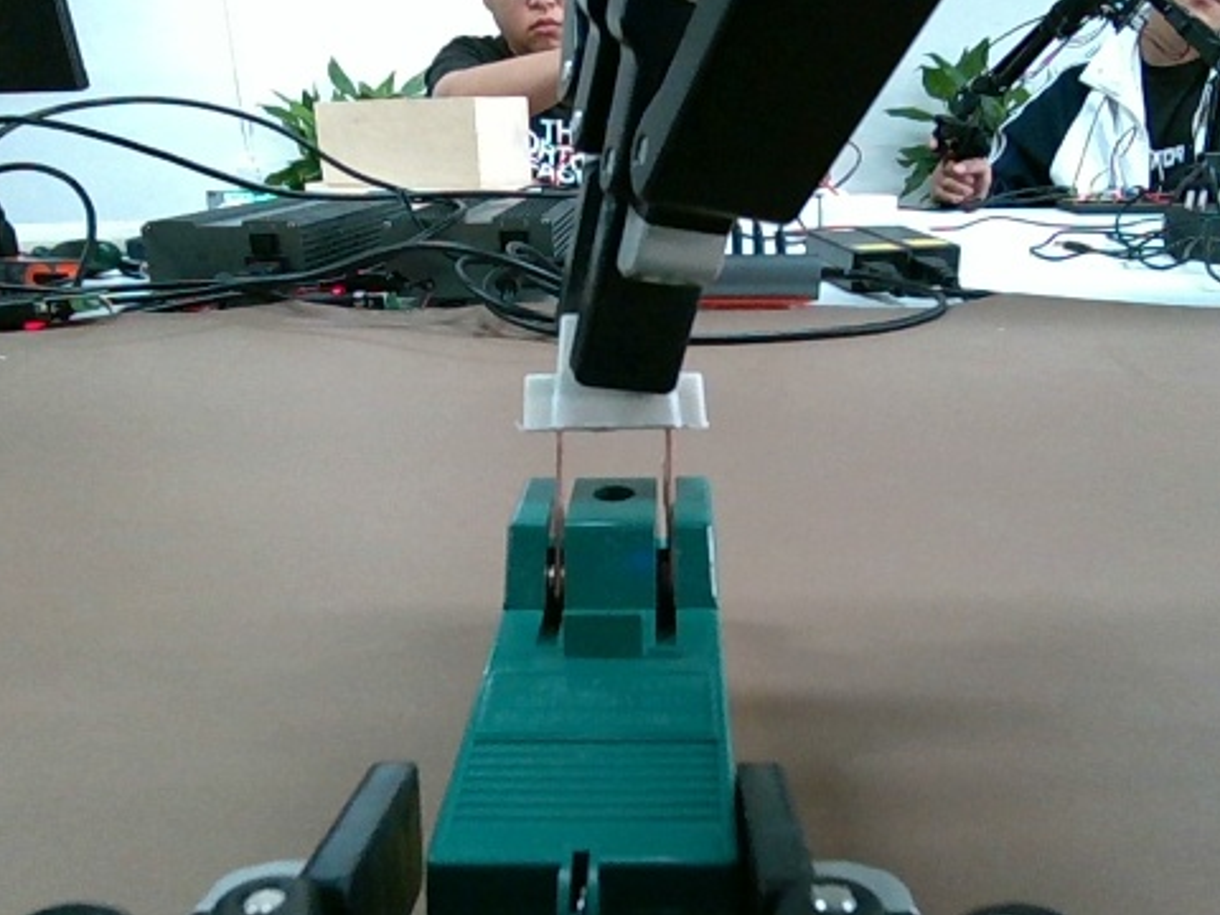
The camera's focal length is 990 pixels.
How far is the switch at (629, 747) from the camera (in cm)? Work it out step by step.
Actual span ~ 4.3 cm
Endpoints: (457, 757), (731, 742)
Apparent span = sqrt((731 - 457)**2 + (757 - 742)**2) = 274 px
Distance = focal length * actual span / apparent span = 990 * 4.3 / 274 = 15.5 cm
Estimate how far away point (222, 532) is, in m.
0.313
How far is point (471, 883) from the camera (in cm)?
13.1
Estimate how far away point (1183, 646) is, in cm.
23.6
